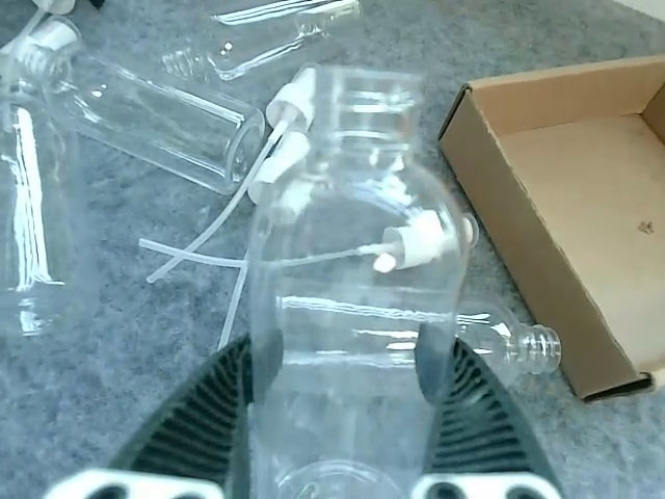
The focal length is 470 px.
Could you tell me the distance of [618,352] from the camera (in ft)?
0.579

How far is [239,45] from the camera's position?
279 millimetres

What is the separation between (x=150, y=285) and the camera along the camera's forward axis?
0.649 ft

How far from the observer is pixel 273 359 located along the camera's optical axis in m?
0.123

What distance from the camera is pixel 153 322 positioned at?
190mm

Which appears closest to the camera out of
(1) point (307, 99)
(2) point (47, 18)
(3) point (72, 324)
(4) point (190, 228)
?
(3) point (72, 324)

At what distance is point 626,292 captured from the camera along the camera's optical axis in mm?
235

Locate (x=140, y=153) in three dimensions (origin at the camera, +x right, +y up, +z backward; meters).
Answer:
(-0.100, 0.047, -0.230)

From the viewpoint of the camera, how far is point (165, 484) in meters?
0.073

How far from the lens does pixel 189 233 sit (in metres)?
0.213

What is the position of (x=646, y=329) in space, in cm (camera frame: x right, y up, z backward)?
(14.5, -3.8, -22.6)

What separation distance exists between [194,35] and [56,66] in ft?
0.249

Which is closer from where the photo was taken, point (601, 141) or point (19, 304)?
point (19, 304)

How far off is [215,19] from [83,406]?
0.230m

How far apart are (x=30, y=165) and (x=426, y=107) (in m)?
0.208

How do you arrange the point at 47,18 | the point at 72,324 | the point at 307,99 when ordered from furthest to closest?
1. the point at 47,18
2. the point at 307,99
3. the point at 72,324

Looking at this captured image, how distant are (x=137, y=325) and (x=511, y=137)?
22.2 cm

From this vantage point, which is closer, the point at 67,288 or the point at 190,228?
the point at 67,288

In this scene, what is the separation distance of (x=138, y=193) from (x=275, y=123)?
0.077 meters

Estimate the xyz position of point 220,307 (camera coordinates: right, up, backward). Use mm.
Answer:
(-53, -24, -198)

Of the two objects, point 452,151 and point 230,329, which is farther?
point 452,151

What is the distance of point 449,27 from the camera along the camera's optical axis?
1.053ft

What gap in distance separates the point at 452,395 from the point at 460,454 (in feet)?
0.058
